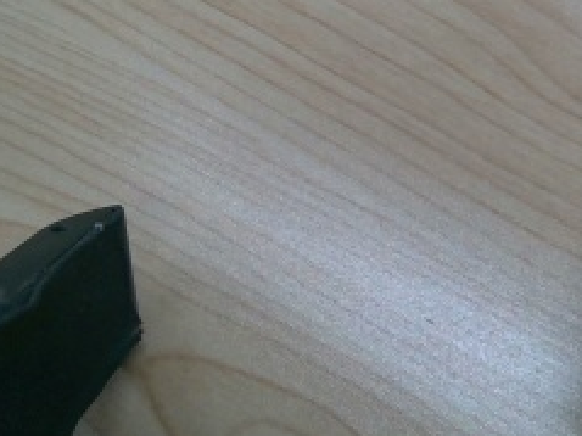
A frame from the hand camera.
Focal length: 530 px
Tell which is farther away: the spot at (35, 322) or the spot at (403, 271). Answer: The spot at (403, 271)
What is the distance between the camera and the spot at (427, 198)? [m] A rough figure will do. Answer: 0.11 m
Calculate the distance from the spot at (427, 198) to the spot at (35, 322). [m] A rough figure will do. Answer: 0.07 m
Which of the spot at (101, 274) and the spot at (220, 130) is at the greater distance from the camera? Answer: The spot at (220, 130)
Find the distance between the spot at (366, 3) and the camera. [m] A rough figure will do. Answer: 0.13 m
How much distance separates the camera from the spot at (439, 93)? [m] A rough figure will do. Answer: 0.12 m
